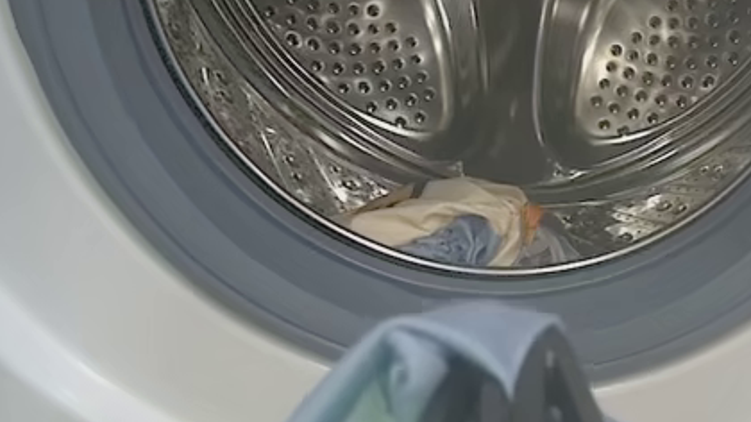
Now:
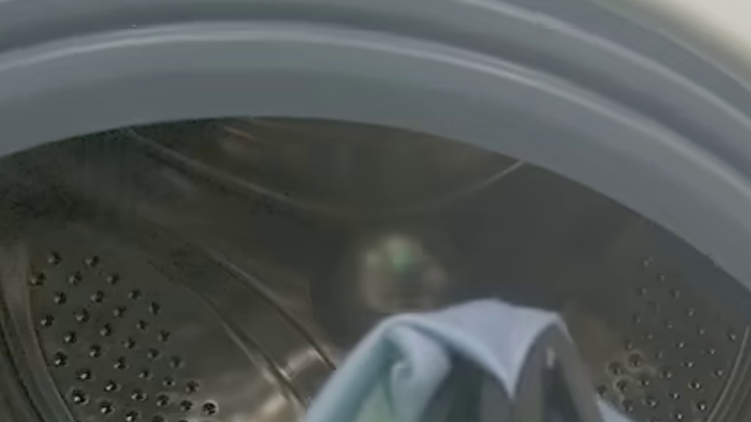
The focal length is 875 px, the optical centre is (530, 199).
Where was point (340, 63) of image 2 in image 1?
out of view
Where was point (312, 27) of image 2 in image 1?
out of view
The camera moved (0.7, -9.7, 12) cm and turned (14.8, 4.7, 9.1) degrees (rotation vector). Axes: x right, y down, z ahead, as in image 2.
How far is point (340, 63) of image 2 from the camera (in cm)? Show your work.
Match in image 1: out of view, so can't triangulate
Depth ≈ 12.8 cm
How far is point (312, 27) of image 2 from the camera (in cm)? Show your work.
Match in image 1: out of view, so can't triangulate
Depth ≈ 12.8 cm
